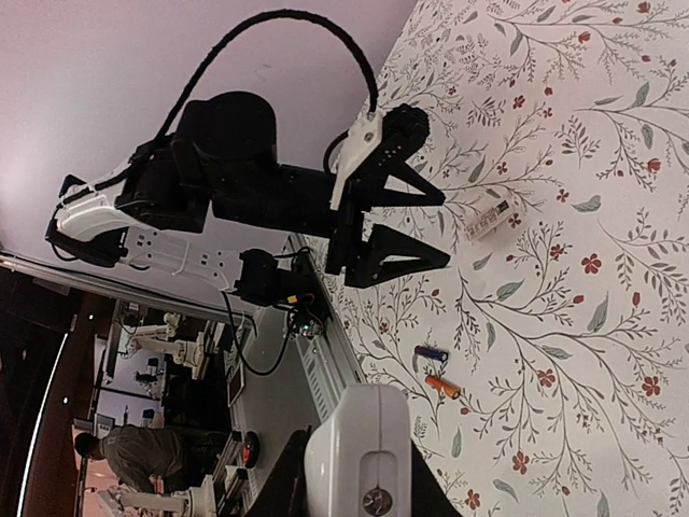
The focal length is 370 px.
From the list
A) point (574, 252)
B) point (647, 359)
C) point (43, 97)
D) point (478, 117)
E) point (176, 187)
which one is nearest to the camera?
point (647, 359)

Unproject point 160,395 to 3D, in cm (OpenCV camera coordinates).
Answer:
(-200.9, 150.0, 344.8)

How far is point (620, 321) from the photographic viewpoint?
21.0cm

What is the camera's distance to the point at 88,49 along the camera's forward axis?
505 mm

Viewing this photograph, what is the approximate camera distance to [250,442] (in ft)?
2.33

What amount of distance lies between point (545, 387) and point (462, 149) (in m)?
0.28

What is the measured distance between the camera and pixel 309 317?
62.0cm

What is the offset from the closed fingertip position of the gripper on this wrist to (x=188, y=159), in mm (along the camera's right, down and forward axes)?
(-112, -121, 143)

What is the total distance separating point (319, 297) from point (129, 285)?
51.6 centimetres

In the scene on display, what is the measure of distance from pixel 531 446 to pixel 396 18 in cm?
76.2

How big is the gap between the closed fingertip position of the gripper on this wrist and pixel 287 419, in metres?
0.60

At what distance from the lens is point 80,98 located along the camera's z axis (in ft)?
1.80

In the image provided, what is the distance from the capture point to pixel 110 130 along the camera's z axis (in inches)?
23.88

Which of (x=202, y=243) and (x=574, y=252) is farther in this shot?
(x=202, y=243)

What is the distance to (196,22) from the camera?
21.79 inches

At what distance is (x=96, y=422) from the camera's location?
2780mm

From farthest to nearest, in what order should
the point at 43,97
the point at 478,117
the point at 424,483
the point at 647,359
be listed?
1. the point at 43,97
2. the point at 478,117
3. the point at 647,359
4. the point at 424,483

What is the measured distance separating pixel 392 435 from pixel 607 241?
10.18 inches

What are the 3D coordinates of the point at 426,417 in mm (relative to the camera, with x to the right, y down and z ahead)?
(84, 167, 353)

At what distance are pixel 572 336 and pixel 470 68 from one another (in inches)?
14.06

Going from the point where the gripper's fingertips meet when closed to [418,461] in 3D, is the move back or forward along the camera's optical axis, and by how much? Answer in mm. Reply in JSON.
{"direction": "back", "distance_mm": 18}

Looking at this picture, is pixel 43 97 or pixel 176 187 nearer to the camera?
pixel 176 187

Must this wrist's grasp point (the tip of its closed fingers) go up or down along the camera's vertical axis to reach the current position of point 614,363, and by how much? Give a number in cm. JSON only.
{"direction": "down", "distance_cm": 2.3}

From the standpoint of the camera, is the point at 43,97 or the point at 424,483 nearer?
the point at 424,483

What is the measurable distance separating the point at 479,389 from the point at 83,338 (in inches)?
212.17

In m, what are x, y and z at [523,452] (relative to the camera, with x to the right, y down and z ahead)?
(0.144, 0.159, 0.246)

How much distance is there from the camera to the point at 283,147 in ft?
2.42
